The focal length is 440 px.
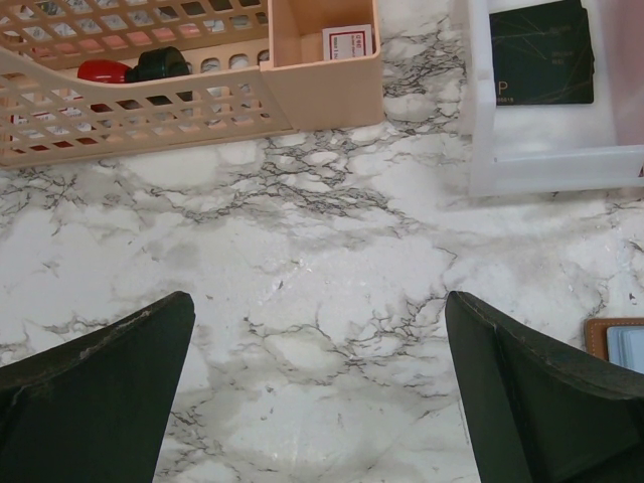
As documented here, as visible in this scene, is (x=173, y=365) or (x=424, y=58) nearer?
(x=173, y=365)

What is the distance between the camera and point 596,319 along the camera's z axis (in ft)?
0.909

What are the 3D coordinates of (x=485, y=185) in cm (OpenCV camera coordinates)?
(10.5, -3.6, 27.5)

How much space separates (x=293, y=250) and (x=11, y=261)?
0.235 m

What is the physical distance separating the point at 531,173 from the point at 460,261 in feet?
0.246

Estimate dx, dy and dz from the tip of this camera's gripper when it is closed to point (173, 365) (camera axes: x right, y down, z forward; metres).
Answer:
(-0.044, 0.017, -0.017)

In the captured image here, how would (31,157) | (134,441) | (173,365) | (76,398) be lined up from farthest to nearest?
(31,157) > (173,365) > (134,441) > (76,398)

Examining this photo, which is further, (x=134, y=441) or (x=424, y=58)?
(x=424, y=58)

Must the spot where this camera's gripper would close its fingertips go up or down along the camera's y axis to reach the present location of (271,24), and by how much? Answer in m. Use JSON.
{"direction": "up", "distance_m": 0.147}

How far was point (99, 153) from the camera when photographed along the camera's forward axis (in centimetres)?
35.9

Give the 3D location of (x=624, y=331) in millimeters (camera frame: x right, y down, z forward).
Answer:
(193, 58, 267)

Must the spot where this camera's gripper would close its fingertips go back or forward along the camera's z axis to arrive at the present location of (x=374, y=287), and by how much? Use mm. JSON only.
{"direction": "forward", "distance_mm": 161}

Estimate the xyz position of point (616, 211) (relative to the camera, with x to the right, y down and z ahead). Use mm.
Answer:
(203, -21, 290)

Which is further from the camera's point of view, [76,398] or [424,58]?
[424,58]

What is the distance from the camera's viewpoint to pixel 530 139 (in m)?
0.305

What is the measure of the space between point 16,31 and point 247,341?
0.943 ft

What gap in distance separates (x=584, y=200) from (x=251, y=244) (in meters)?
0.241

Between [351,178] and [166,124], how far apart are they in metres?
0.138

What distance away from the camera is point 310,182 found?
1.085ft

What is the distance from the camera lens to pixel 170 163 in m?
0.353

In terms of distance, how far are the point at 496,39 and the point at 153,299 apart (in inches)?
12.74

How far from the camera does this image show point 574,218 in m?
0.294

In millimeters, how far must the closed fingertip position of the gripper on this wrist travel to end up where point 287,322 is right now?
174

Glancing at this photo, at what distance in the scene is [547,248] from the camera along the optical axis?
294 mm

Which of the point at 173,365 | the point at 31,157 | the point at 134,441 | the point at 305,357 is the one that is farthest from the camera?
the point at 31,157

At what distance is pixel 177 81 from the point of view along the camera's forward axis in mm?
262

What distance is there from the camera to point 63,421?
79 mm
